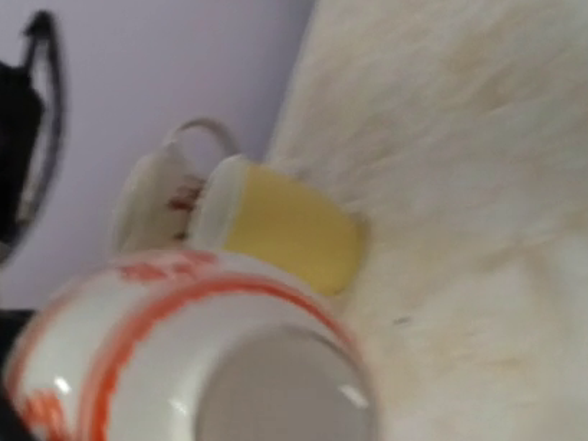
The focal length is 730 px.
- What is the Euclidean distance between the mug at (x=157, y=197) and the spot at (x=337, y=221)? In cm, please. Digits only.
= 13.2
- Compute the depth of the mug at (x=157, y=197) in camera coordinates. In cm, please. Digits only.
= 52.3
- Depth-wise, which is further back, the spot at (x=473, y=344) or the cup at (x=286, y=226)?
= cup at (x=286, y=226)
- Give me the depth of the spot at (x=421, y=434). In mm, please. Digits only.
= 382
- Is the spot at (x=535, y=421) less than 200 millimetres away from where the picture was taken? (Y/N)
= N
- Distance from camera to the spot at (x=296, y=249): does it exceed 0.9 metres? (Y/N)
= N
